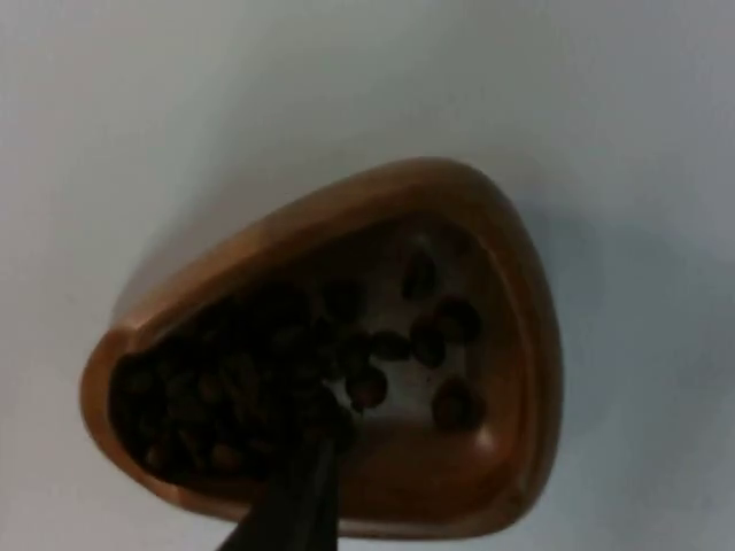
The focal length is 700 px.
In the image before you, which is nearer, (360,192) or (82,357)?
(360,192)

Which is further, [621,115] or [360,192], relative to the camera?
[621,115]

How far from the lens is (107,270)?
149 millimetres

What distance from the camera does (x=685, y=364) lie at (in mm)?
153

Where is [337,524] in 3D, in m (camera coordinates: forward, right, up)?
(0.109, -0.005, -0.036)

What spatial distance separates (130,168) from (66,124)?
0.015 meters

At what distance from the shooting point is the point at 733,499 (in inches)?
6.25

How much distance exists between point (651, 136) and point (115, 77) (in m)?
0.109

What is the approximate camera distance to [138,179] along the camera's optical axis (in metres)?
0.145

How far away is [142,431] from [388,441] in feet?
0.163

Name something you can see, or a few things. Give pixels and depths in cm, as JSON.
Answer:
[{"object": "cup", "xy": [345, 356], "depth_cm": 14.6}]

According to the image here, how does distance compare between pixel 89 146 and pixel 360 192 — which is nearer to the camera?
pixel 360 192

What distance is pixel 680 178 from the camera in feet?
0.478

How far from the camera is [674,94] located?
14.3cm

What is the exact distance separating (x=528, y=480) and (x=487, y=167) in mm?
63

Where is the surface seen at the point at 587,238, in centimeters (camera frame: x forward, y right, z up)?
(14.8, 4.7, 1.2)

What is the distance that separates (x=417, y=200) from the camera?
0.121 metres

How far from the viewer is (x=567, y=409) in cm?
15.5
